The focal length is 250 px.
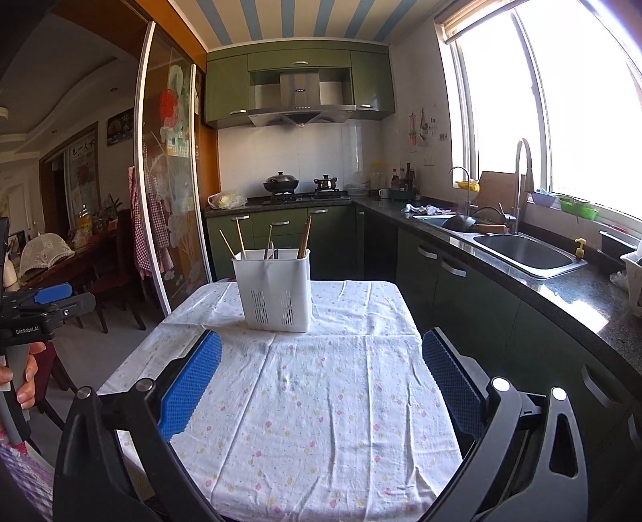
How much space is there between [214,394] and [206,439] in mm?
88

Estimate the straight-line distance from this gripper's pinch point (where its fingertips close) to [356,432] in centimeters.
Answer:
23.0

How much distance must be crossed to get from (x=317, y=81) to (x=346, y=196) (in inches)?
46.61

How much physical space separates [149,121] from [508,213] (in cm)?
197.2

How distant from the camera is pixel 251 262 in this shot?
1.448 feet

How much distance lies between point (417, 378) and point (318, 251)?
1858 millimetres

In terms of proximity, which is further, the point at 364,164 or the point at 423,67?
the point at 364,164

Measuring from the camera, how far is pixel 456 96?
124.1 centimetres

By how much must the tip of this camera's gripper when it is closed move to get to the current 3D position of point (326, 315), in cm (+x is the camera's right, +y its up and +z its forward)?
(1.7, -7.5, 41.7)

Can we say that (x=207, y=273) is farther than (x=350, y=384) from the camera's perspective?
Yes

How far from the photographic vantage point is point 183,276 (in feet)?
5.069

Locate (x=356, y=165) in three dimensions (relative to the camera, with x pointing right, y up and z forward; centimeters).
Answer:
(40.4, 106.1, 247.2)

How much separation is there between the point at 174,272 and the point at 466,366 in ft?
5.437

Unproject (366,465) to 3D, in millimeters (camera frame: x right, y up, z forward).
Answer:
(56, -235, 216)

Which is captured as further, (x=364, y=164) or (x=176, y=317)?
(x=364, y=164)

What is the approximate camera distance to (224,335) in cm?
48.3

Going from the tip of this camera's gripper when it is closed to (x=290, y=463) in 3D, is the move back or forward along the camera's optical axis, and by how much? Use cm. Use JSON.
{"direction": "forward", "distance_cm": 9.5}

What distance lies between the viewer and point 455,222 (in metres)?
1.000

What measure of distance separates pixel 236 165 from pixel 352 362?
245.1cm

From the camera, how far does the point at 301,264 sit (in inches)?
17.10

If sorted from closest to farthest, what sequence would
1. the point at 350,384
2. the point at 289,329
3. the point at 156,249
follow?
the point at 350,384 → the point at 289,329 → the point at 156,249

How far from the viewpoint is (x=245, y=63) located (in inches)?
64.41

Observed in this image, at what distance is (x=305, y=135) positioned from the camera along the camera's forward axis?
230.6 cm

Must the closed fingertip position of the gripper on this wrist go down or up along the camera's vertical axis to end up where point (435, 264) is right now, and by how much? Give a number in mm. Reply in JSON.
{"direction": "up", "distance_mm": 40}

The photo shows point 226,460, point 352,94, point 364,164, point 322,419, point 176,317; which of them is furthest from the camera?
point 364,164

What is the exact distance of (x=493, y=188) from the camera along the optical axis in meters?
1.047

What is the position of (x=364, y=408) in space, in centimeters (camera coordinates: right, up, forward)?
(6.4, -20.1, 30.3)
